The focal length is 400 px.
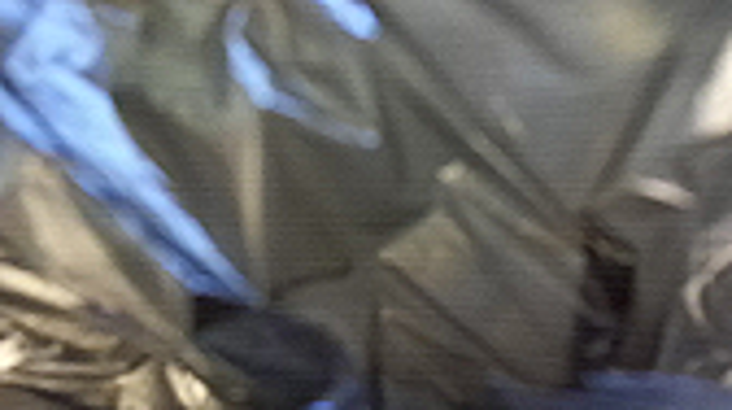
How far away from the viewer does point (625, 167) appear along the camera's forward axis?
0.111 metres

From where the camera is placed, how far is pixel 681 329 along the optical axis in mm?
114

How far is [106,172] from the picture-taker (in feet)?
0.388

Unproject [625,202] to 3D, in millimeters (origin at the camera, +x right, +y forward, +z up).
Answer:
(73, 111, 1)

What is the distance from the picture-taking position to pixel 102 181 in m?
0.118

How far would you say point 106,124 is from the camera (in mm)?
125

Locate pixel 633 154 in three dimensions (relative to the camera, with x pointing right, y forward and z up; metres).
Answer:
(0.077, 0.113, 0.014)

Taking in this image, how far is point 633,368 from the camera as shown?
0.116 metres

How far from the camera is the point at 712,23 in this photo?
0.392 ft

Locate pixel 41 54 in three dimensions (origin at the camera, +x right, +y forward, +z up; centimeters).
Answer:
(-10.8, 13.1, 5.0)

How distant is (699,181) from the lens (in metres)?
0.109

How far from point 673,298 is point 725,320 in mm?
18

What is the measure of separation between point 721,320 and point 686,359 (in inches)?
0.60

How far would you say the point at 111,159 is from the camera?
0.119 m
